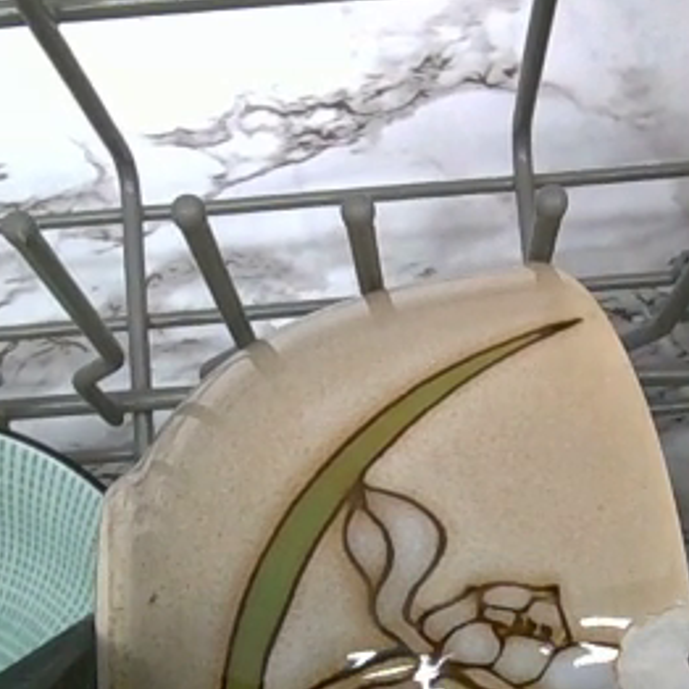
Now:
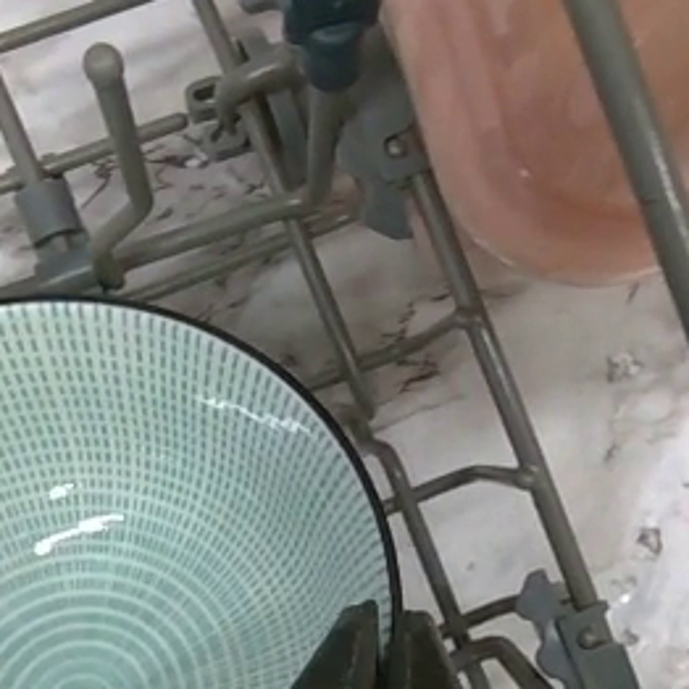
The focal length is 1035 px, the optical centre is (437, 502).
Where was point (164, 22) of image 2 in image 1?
[651, 200]
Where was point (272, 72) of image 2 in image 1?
out of view
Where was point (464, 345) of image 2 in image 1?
out of view
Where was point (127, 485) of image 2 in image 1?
hidden
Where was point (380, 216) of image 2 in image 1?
out of view
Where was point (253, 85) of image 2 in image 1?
out of view
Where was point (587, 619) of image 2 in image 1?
out of view
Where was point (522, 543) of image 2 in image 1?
out of view
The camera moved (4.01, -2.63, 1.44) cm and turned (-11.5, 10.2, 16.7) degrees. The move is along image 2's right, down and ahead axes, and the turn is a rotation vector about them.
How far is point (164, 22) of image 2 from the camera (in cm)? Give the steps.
In image 1: (651, 200)
Lens distortion: small
Corrected for the turn = (651, 200) rotated by (11.5, -10.2, -16.7) degrees = (342, -61)
Shift in x = 342 − 164 = 178 px
Pixels from centre = 342 − 437 = -95 px
Depth = (focal length × move right − pixels from centre × move ahead) ÷ shift = (1035 × 4.01 − (-95) × 1.44) ÷ 178 = (4150.35 − (-136.8)) ÷ 178 = 4287.15 ÷ 178 = 24.1 cm
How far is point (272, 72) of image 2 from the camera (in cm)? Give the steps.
In image 1: out of view, so can't triangulate
Depth ≈ 19.5 cm
